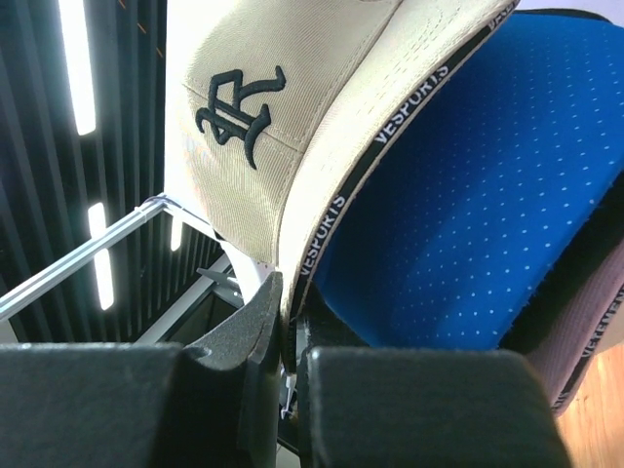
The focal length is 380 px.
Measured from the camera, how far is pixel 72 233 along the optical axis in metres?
2.582

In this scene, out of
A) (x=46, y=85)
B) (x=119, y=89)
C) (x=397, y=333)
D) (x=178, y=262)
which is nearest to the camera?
(x=397, y=333)

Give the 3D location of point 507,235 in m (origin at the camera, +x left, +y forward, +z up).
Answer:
(-0.054, 0.103, -0.001)

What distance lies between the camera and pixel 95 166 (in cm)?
244.6

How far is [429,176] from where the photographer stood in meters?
0.124

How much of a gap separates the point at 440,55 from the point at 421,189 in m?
0.045

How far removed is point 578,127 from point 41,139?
8.103 feet

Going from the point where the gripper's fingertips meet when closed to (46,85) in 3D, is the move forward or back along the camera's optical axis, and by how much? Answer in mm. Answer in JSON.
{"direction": "forward", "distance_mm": 1737}

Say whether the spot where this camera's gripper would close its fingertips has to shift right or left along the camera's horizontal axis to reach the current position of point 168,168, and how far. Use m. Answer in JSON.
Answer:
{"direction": "left", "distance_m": 0.383}

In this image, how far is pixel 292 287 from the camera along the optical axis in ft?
0.354

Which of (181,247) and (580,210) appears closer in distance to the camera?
(580,210)

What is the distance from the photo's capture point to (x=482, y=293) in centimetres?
10.2

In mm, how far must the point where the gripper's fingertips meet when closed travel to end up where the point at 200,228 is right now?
971

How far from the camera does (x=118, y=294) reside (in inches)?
140.56

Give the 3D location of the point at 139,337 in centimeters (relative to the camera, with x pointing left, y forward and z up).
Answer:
(182.5, 406.4, -114.4)

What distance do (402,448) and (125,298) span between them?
13.659 ft

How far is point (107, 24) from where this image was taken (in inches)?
79.71

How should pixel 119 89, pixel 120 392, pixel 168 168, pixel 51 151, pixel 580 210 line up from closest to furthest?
1. pixel 120 392
2. pixel 580 210
3. pixel 168 168
4. pixel 51 151
5. pixel 119 89

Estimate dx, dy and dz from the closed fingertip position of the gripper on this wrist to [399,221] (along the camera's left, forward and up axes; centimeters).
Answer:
(-3.7, -2.1, 2.3)

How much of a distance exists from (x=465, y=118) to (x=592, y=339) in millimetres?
76

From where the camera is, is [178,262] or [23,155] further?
[178,262]

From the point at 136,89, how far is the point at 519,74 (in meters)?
2.752

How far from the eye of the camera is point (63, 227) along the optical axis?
8.112 feet

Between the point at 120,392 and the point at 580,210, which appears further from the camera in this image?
the point at 580,210

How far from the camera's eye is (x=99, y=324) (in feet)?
11.656

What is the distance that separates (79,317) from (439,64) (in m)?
3.778

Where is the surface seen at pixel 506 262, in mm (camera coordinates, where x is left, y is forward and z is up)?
(-53, 101, -8)
